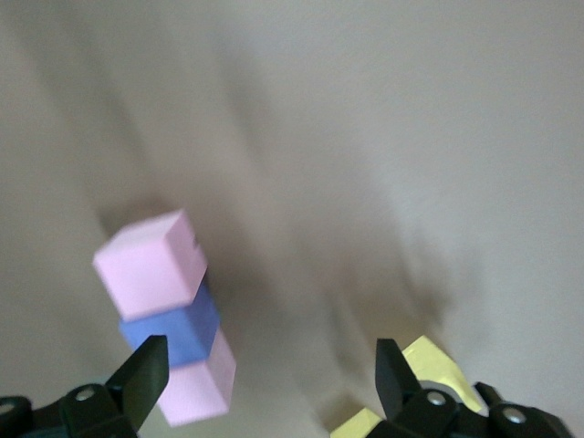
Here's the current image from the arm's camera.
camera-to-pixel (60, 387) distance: 38.6 centimetres
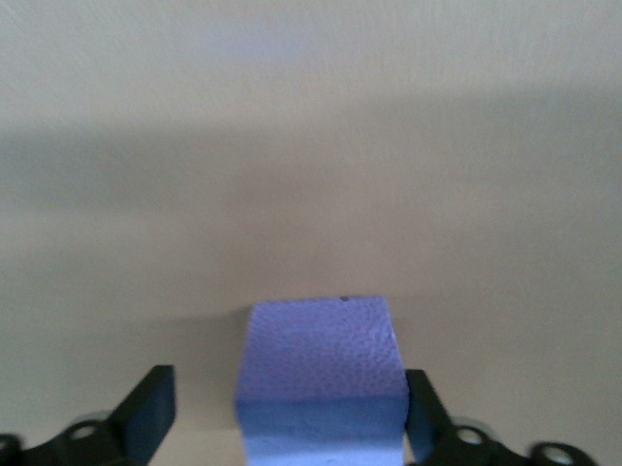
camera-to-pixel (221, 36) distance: 14.0 centimetres
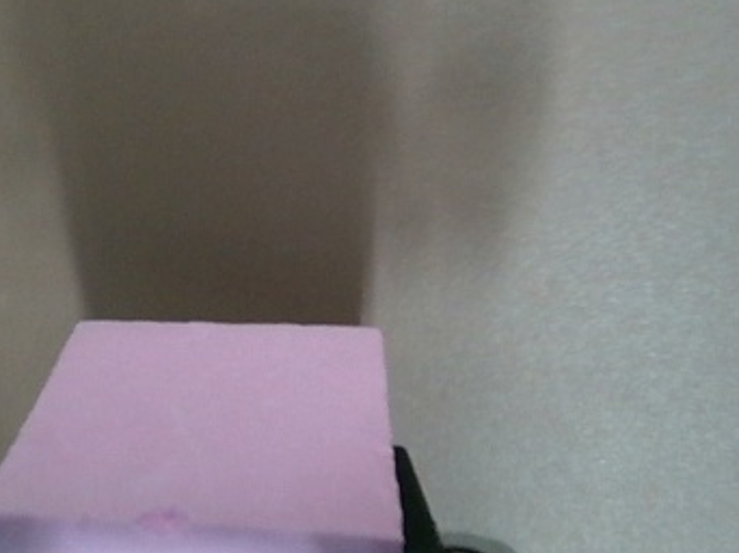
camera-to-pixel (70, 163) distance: 18.9 centimetres
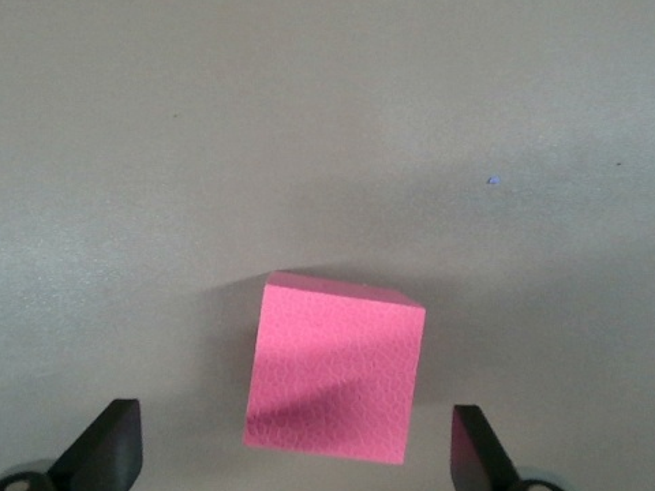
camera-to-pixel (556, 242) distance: 26.1 centimetres
